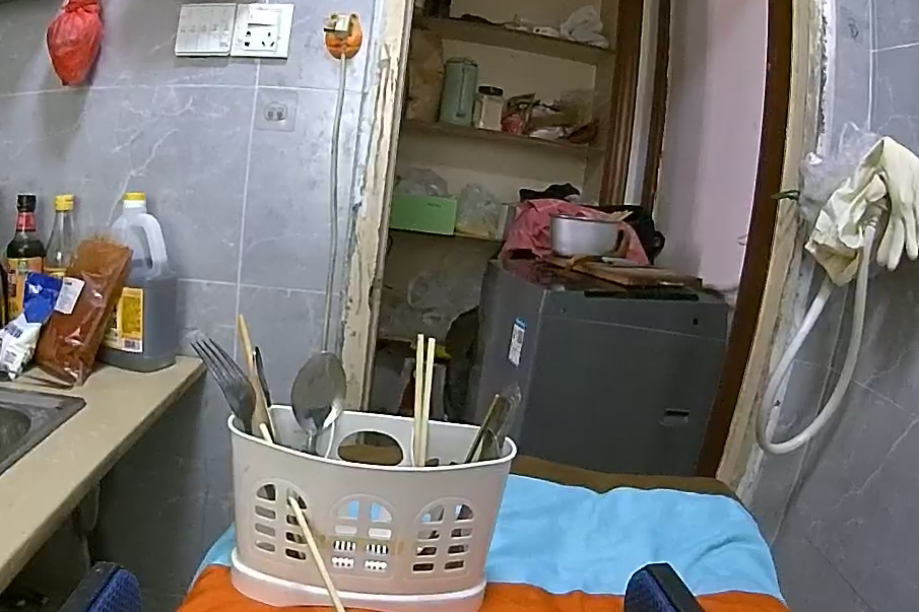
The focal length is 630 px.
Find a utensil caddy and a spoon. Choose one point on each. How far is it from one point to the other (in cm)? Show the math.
Utensil caddy: pixel (403, 535), depth ≈ 39.4 cm
Spoon: pixel (319, 388), depth ≈ 41.9 cm
Offset across the image ≈ 11.0 cm
Depth offset = 41.9 − 39.4 = 2.5 cm
Total distance = √(offset across the image² + depth offset²) = √(11.0² + 2.5²) = 11.3 cm
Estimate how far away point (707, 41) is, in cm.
139.5
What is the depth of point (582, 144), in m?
2.03
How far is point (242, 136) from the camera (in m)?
0.83
